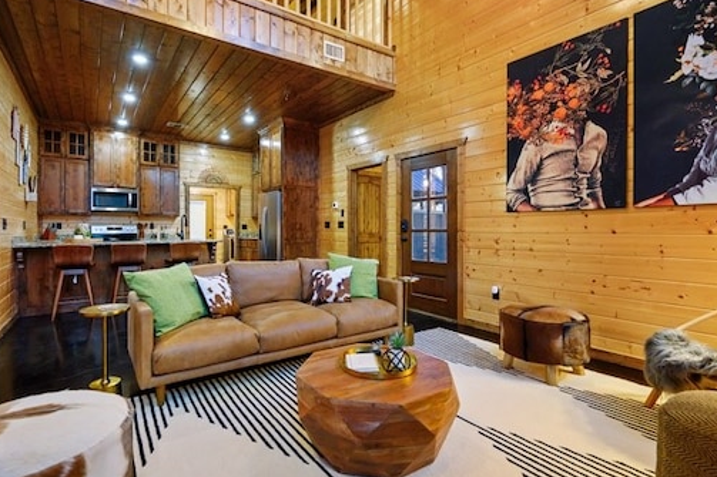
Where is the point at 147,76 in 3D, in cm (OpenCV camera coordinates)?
(-260, -200, 441)

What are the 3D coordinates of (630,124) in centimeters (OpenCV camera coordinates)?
(214, -90, 301)

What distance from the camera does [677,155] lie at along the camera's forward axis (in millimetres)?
2781

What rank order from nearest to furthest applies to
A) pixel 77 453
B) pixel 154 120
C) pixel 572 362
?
1. pixel 77 453
2. pixel 572 362
3. pixel 154 120

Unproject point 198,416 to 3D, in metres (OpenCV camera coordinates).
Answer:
(-0.95, 1.05, 2.15)

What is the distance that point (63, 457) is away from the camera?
42.2 inches

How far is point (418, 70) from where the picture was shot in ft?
15.7

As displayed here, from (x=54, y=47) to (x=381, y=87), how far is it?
3688mm

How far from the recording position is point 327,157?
647 cm

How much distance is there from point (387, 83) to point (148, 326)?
166 inches

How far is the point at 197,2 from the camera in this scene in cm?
345

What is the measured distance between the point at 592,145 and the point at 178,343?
358 centimetres

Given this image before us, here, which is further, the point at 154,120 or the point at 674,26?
the point at 154,120

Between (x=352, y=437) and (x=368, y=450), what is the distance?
8cm

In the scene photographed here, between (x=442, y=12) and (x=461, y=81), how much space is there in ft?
3.13

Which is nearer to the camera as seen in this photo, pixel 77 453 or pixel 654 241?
pixel 77 453

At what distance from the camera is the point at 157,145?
7.16 m

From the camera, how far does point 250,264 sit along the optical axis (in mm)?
3285

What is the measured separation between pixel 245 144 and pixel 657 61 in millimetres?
7093

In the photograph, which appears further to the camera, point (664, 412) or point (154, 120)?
point (154, 120)

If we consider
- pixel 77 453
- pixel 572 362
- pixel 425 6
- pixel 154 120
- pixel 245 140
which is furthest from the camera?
pixel 245 140

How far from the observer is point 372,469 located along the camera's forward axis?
161 cm

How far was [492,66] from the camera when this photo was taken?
396 cm
